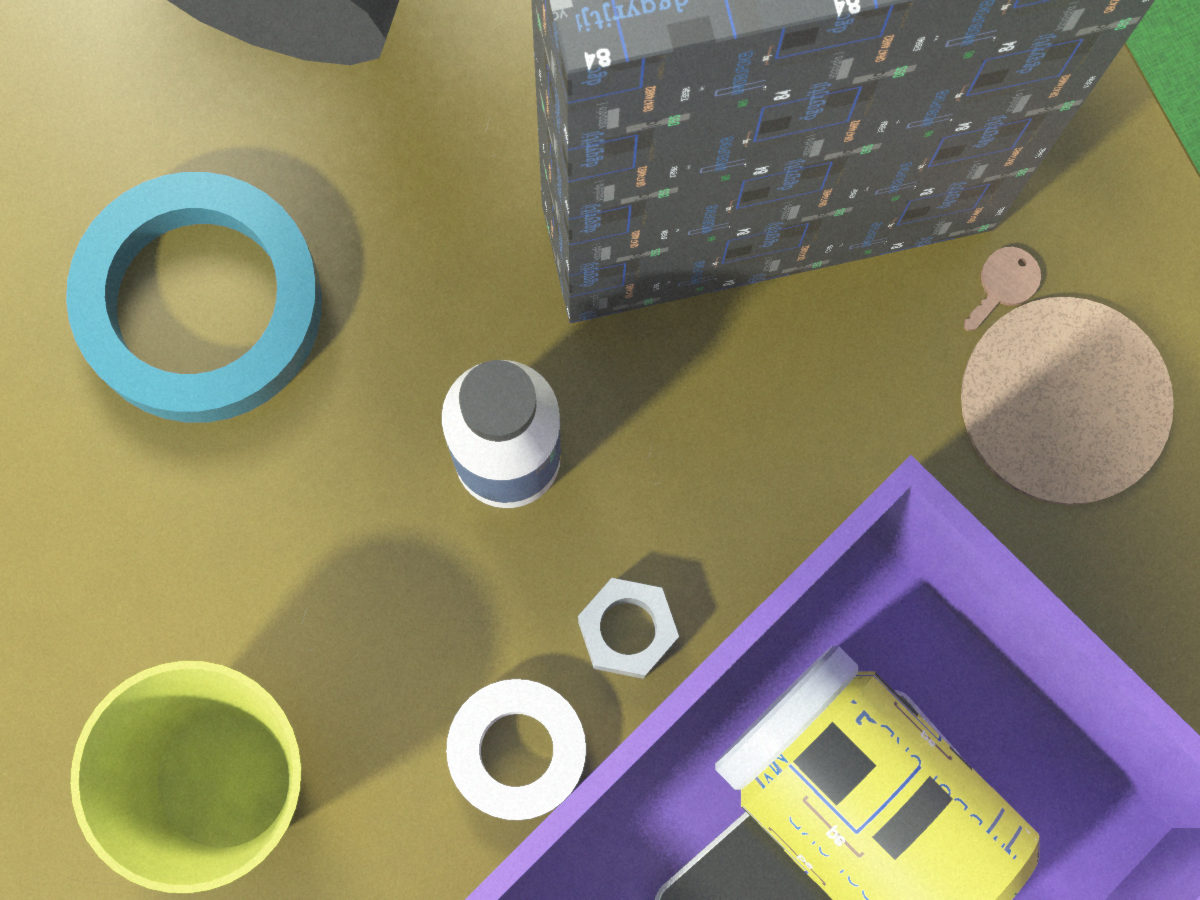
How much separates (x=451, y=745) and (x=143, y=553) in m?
0.164

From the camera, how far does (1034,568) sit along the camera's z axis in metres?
0.892

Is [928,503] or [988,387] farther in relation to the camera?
[988,387]

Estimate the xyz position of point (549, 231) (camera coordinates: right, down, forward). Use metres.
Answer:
(-0.023, -0.099, 0.905)

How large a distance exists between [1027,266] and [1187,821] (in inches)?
10.07

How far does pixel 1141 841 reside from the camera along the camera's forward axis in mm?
867

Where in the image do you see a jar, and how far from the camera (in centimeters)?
(875,794), 79.1 centimeters

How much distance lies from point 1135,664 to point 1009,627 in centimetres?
9.3

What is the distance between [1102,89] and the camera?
3.065ft

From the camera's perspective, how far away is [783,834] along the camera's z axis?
812 mm

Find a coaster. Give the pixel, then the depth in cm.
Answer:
(1067, 400), 90.2 cm

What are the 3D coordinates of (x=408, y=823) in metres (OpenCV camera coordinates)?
(-0.083, 0.162, 0.868)

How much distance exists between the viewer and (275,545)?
890 millimetres

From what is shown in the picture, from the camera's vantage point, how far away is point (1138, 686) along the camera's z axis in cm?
76.3

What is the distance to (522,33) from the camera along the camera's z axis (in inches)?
36.84

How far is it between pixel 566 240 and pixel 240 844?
0.297 meters

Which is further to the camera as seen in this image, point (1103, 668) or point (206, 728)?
point (206, 728)

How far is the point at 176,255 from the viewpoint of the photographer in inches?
35.97

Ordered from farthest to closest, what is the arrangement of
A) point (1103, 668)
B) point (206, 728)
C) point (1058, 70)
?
1. point (206, 728)
2. point (1103, 668)
3. point (1058, 70)
